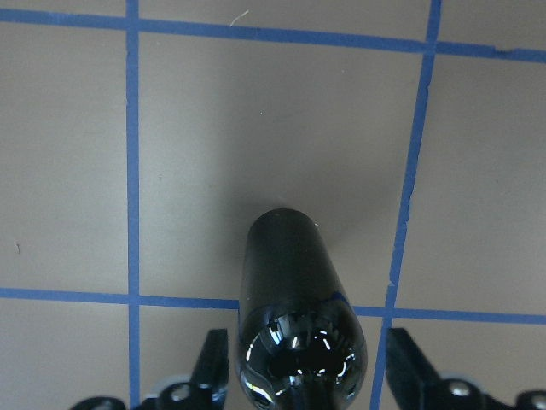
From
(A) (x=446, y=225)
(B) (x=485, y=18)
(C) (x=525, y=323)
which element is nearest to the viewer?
(B) (x=485, y=18)

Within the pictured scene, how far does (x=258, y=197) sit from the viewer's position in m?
0.348

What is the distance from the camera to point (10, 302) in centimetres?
36.6

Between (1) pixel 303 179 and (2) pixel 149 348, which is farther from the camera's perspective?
(2) pixel 149 348

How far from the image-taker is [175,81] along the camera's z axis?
1.062 feet

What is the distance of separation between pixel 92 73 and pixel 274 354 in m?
0.271

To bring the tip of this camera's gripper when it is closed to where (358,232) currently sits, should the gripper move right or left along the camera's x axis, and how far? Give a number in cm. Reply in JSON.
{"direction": "right", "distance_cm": 6.2}

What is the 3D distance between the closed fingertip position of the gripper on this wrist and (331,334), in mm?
25

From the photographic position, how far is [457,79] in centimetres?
32.8

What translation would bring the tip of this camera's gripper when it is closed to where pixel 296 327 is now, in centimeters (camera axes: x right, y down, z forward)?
(-0.3, -0.3, 1.8)

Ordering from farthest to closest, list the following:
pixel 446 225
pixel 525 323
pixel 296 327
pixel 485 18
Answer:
1. pixel 525 323
2. pixel 446 225
3. pixel 485 18
4. pixel 296 327

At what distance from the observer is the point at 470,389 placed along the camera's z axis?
0.108 metres

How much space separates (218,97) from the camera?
328 millimetres

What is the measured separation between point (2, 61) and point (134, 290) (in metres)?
0.221

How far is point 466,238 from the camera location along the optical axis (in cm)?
36.1

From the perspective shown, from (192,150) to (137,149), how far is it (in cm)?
4.6

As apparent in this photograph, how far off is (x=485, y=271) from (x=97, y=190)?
0.360 m

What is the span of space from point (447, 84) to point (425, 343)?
24.3 cm

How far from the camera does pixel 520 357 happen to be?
392 mm

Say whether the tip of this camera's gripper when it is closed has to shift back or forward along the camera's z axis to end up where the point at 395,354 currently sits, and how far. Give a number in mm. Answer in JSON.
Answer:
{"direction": "back", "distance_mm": 18}

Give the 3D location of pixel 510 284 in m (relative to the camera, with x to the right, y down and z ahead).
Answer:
(0.221, 0.075, 0.373)

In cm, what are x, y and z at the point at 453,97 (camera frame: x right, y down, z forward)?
(14.9, -9.0, 33.2)

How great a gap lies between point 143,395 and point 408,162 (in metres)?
0.339

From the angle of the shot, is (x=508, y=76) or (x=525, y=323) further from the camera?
(x=525, y=323)

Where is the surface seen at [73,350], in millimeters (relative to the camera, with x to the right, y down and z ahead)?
(-195, 141, 379)

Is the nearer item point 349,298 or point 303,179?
point 303,179

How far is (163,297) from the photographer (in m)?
0.369
